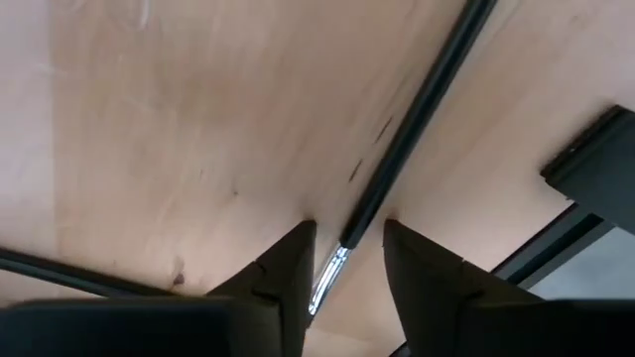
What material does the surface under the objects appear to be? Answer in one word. Wood
Could you check if point [118, 146] is closer to the camera than 0.2 meters? yes
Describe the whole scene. Two dark gripper fingers reach in from the bottom of the view, on either side of a thin black rod with a shiny silver section near its lower end. The rod is over a pale wooden surface with a few dark marks. Other dark bar-like shapes show at the lower left and on the right.
I need to know which is nearer the camera, the paintbrush at [412, 119] or point [24, 214]. Reply in plain English. Going with the paintbrush at [412, 119].
Please estimate how far the paintbrush at [412, 119] lies from point [118, 146]. Give it in meters. Roughly is fine. Reply in plain English. Around 0.07 meters.
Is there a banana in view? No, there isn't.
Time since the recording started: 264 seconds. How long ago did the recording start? 264 seconds ago
